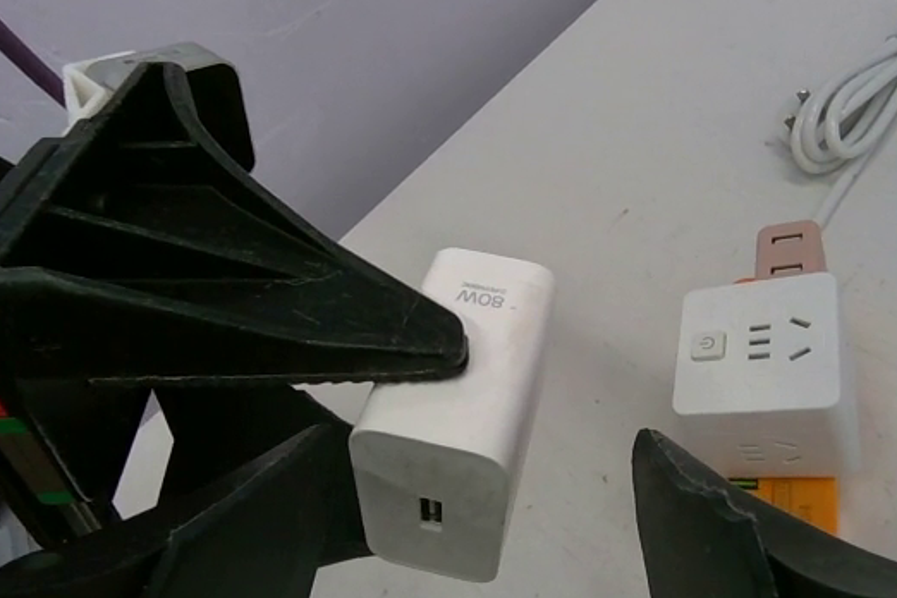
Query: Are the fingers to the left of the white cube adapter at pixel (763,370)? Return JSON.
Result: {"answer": true}
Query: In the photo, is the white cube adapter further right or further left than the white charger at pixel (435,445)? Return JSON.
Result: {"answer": "right"}
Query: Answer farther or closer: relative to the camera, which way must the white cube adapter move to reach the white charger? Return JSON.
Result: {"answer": "closer"}
